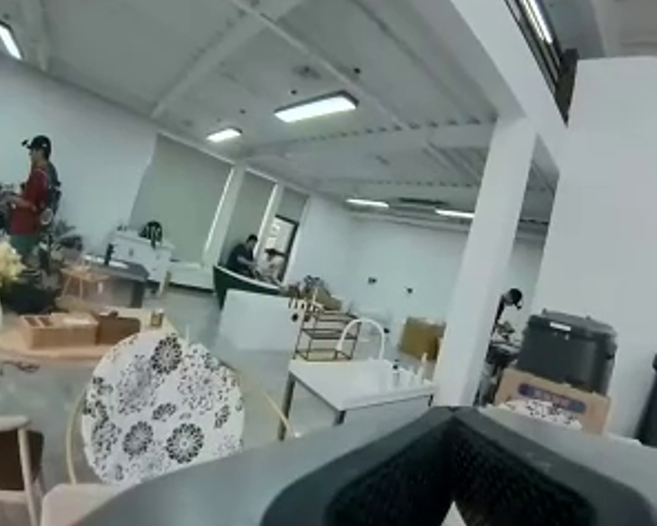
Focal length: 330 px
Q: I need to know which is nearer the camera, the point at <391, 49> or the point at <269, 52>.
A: The point at <391, 49>
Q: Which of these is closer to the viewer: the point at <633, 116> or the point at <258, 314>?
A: The point at <633, 116>
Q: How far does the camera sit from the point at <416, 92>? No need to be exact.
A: 2.5 metres
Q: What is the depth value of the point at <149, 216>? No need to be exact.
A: 5.5 metres
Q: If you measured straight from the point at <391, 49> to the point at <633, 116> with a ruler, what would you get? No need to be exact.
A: 2.2 metres
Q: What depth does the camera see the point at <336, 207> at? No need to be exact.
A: 6.2 metres
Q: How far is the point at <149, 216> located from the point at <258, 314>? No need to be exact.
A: 2.8 metres
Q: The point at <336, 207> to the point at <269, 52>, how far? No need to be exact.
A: 3.7 metres
